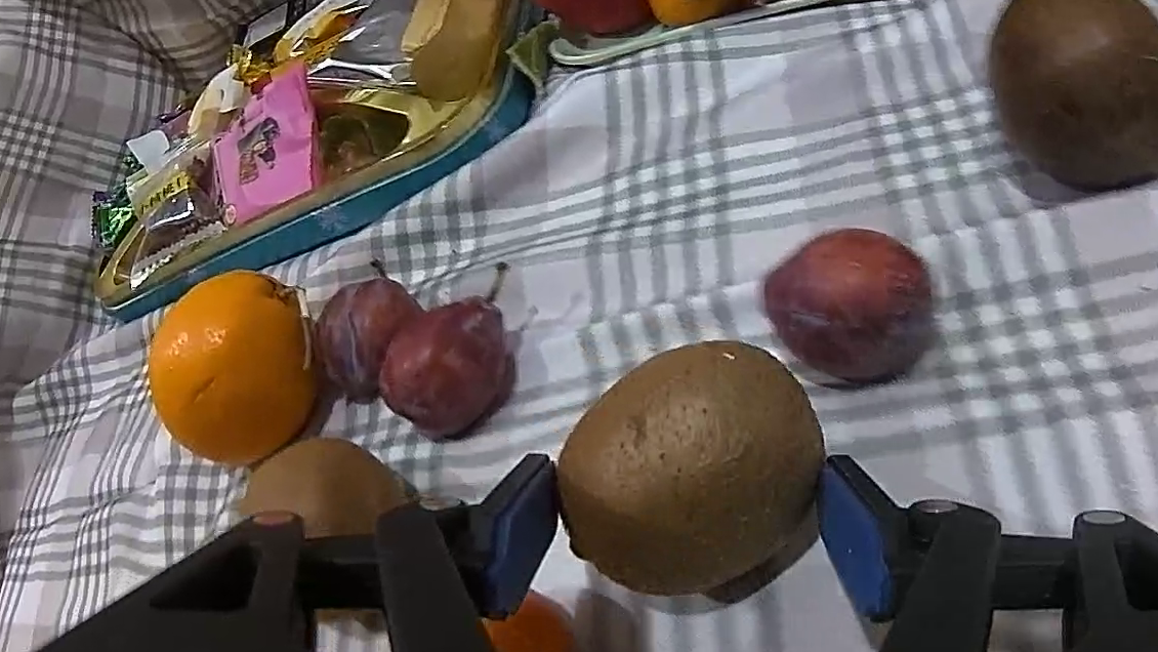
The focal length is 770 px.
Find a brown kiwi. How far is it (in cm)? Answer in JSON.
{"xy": [693, 465], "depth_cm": 12.6}
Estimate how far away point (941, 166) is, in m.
0.237
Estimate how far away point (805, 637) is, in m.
0.162
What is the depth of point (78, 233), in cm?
37.9
